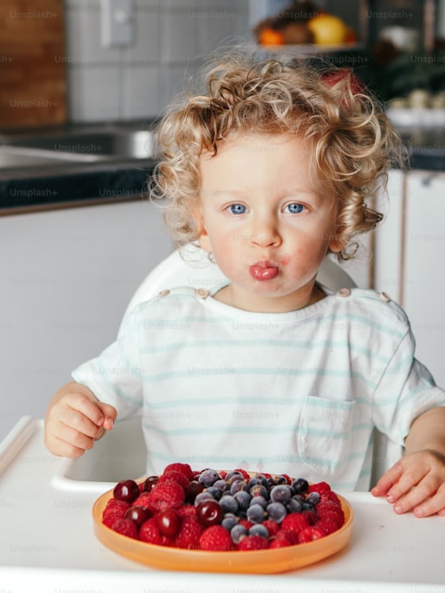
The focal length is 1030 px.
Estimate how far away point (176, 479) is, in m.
0.758
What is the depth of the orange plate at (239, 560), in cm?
67.9
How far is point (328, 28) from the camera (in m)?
2.648
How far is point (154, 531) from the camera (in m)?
0.693
